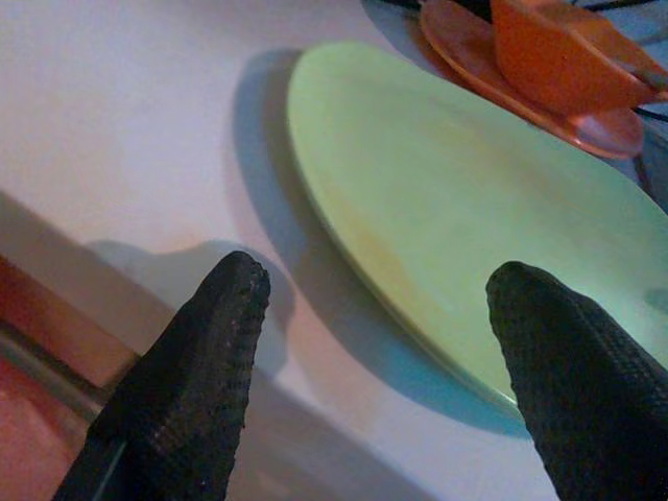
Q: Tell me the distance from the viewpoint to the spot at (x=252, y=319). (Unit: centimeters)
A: 8.5 cm
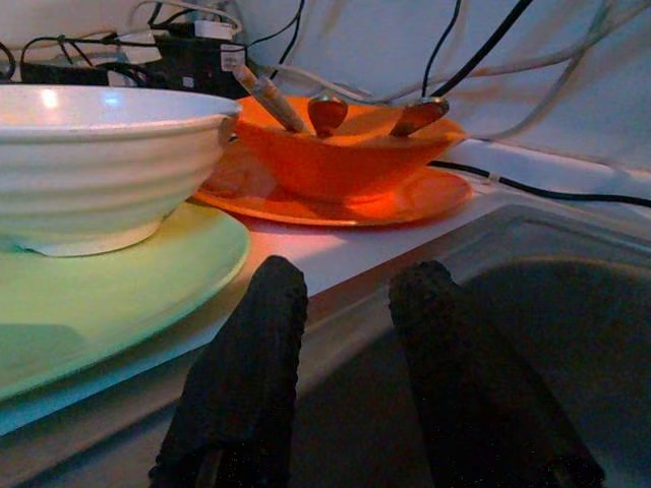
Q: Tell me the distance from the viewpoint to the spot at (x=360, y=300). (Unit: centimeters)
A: 18.6 cm
